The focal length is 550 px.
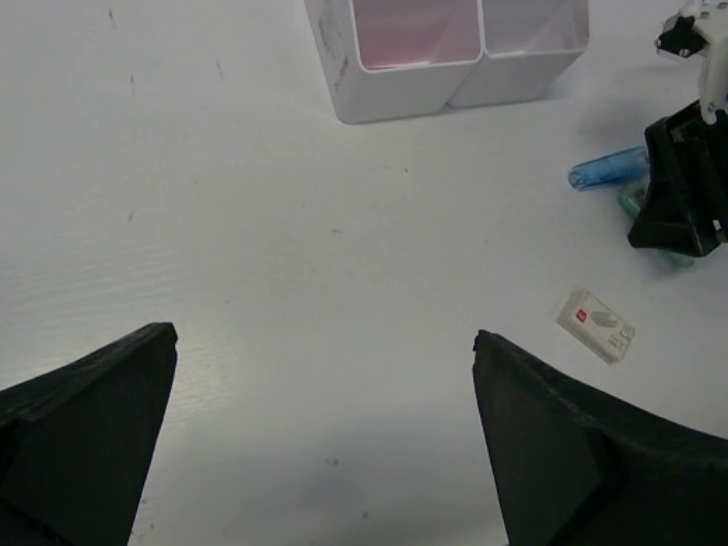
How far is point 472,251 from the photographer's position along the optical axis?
1.398ft

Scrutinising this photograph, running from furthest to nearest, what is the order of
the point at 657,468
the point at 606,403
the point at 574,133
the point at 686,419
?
the point at 574,133
the point at 686,419
the point at 606,403
the point at 657,468

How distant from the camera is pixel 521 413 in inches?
4.28

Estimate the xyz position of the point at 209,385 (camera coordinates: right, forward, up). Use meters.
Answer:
(-0.100, 0.350, -0.073)

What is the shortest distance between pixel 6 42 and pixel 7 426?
400 millimetres

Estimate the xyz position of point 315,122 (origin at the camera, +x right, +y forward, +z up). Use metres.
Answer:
(-0.037, 0.420, 0.115)

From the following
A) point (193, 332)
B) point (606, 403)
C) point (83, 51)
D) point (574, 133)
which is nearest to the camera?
point (606, 403)

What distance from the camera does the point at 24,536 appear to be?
7.9cm

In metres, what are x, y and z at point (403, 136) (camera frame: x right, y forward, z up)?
(0.031, 0.437, 0.108)

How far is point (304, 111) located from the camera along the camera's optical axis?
1.377ft

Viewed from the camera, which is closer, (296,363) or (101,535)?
(101,535)

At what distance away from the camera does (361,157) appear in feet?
1.38

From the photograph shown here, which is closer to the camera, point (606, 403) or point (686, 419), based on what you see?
point (606, 403)

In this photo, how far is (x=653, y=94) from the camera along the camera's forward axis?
1.702 feet

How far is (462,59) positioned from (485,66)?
0.058 feet

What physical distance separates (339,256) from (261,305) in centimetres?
6.7

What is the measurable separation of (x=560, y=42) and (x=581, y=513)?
0.44 m

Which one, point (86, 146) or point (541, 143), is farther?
point (541, 143)

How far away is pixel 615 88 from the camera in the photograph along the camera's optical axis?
50.9 cm

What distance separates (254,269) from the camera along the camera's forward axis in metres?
0.38

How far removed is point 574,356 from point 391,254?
0.16 metres

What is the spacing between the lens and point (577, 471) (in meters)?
0.08

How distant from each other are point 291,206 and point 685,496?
14.07 inches
